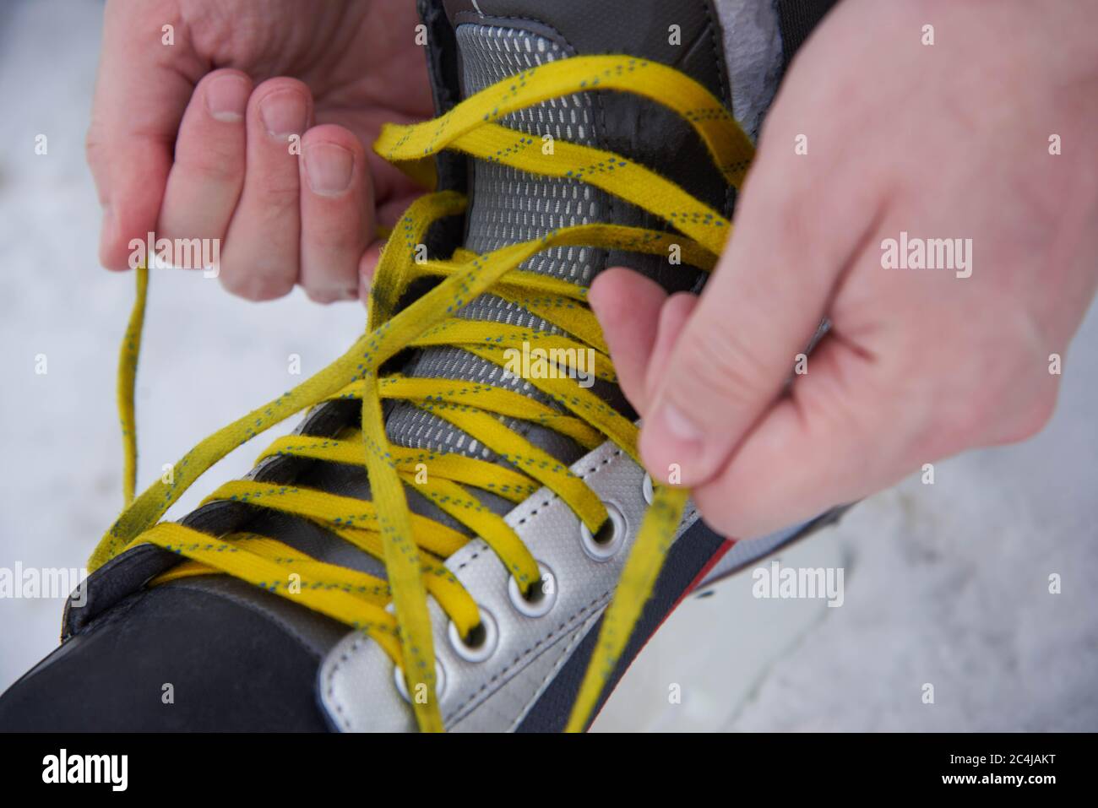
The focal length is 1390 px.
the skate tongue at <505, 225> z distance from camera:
0.480 metres.
